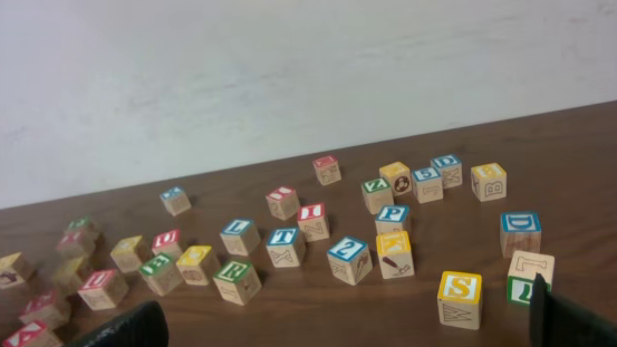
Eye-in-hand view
Trimming the image upward from its lower edge, which of the red-faced cube near column 314, row 223 or the block near column 460, row 300 is the last to be trimmed off?
the red-faced cube
Would it be incorrect to say the red-faced cube near column 314, row 223 sits farther from the lens than the block near column 460, row 300?
no
If a sensor reports each object's distance from the lens in meters, which reading would be higher, the block near column 460, row 300 or the red-faced cube near column 314, row 223?
the red-faced cube
Sweeping a sheet leftward across the whole view, which ends up covered first: the block near column 460, row 300 or the red-faced cube near column 314, row 223?
the block
For someone behind the camera facing the same way, is the block near column 460, row 300 on their left-hand side?
no
